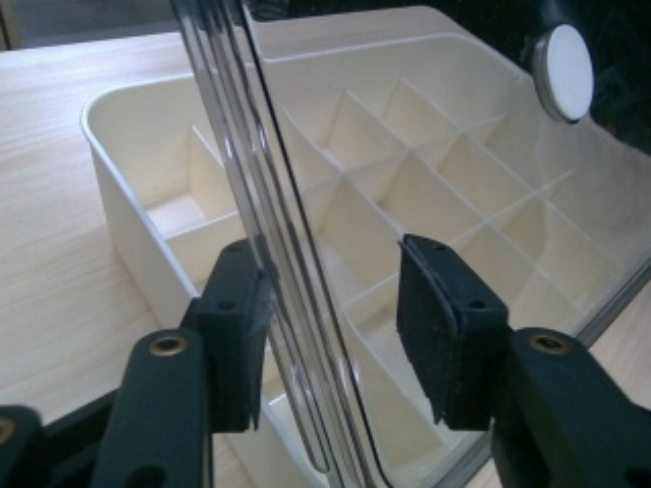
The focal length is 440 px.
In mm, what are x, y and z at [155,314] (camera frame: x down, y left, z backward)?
(34, 82, -206)

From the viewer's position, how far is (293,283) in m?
0.08

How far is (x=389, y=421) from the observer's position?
0.18m

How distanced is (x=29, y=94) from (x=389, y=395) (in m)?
0.29

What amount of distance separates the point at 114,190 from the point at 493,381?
0.15 metres

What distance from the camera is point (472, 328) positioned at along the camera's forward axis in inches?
2.81

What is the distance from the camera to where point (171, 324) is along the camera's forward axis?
18.7 centimetres

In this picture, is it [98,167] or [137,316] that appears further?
[137,316]

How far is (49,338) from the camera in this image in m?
0.19

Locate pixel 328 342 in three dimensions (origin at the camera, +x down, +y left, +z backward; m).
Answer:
(0.019, 0.000, -0.086)

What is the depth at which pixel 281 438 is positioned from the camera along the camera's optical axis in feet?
0.33

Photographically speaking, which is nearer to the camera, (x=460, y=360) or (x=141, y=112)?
(x=460, y=360)

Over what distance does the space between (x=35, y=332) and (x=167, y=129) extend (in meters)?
0.12

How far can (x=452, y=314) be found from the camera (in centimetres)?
7.4

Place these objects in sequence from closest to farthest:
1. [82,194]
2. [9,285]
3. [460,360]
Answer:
[460,360] < [9,285] < [82,194]

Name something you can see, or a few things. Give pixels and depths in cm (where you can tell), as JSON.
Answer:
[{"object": "white round knob", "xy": [564, 70]}, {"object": "cream divided box", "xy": [167, 204], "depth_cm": 24.7}]

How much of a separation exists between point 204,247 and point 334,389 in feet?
0.43

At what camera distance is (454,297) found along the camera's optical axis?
76mm
